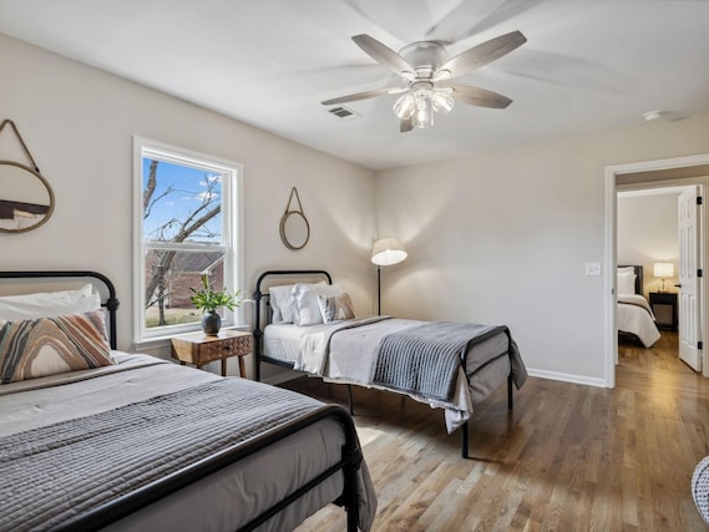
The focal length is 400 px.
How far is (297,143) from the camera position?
4413 mm

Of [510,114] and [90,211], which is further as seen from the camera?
[510,114]

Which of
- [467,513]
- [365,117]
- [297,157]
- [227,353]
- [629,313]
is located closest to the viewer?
[467,513]

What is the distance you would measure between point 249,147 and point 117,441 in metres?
3.17

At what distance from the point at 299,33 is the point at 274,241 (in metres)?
2.20

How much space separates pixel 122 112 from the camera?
114 inches

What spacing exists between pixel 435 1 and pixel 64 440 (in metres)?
2.44

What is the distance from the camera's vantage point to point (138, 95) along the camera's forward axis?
9.80 ft

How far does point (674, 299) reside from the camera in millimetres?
7187

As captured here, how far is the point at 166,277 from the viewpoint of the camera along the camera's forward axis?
3320 millimetres

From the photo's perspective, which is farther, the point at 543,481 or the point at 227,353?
the point at 227,353

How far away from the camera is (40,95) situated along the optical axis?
249 centimetres

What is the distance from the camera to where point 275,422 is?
1366 mm

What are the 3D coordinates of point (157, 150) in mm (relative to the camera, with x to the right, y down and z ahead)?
(-1541, -907, 3125)

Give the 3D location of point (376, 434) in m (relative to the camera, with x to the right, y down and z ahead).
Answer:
(0.17, 1.25, 2.95)

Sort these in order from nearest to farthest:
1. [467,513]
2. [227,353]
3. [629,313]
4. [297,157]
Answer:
[467,513]
[227,353]
[297,157]
[629,313]

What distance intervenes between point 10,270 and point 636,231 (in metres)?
9.45

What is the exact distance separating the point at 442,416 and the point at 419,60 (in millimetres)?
2664

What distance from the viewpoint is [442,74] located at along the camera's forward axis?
2.37m

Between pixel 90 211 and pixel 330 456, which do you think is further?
pixel 90 211

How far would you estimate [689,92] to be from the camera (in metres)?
3.10

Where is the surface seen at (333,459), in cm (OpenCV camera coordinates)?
(-8, 72, 148)

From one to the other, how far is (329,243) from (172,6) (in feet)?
9.99
